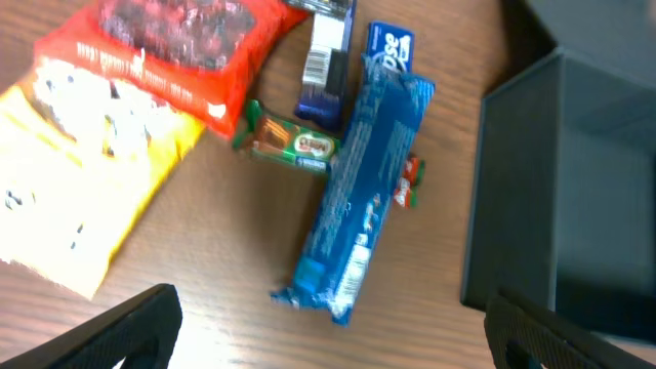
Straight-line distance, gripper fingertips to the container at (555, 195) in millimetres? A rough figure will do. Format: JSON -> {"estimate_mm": 179}
